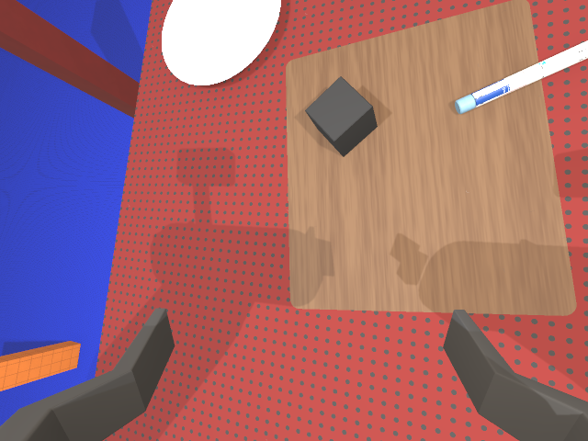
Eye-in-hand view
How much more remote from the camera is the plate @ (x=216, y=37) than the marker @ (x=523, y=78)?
I'd say 149 mm.
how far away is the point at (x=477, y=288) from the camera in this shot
About 283 mm.
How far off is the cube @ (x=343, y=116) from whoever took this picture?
It's about 300 mm away.
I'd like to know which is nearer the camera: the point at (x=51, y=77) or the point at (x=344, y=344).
The point at (x=344, y=344) is closest.
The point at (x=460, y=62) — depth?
The point at (x=460, y=62) sits about 315 mm away.
